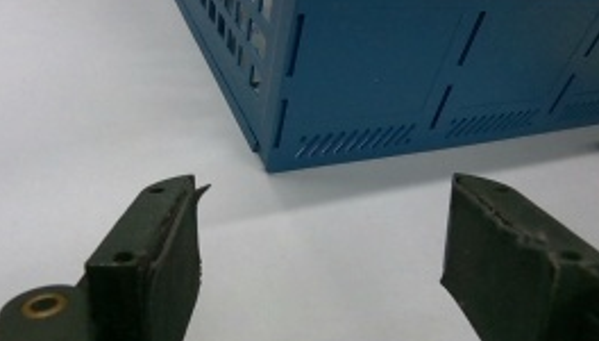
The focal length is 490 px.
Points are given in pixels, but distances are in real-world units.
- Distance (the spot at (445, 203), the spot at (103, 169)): 15.4 cm
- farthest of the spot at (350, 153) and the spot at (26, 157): the spot at (350, 153)
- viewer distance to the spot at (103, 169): 20.8 cm
